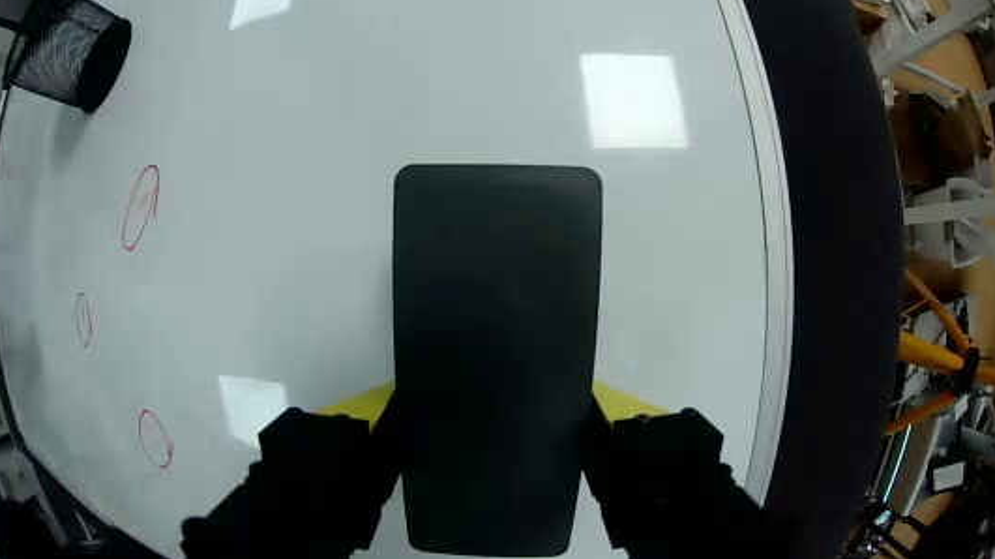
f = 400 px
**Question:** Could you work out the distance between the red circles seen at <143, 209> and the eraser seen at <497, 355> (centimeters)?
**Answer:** It comes to 22.9 cm.

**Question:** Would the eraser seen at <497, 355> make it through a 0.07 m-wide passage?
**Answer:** Yep.

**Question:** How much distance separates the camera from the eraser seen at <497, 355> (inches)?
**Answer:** Estimated at 3.5 in.

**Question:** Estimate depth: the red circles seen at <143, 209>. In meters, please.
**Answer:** Its depth is about 0.173 m.

